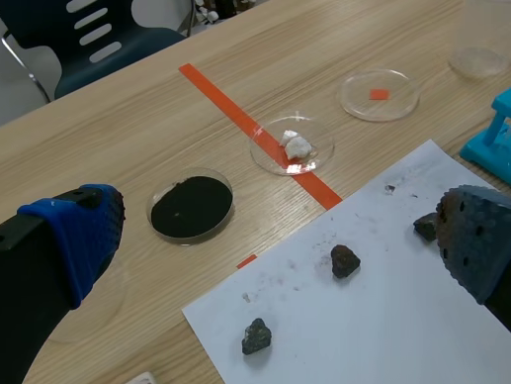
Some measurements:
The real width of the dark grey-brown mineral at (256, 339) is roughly 2.2 cm.
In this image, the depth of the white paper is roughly 28.9 cm.
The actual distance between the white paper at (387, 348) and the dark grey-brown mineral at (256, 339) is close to 9.8 cm.
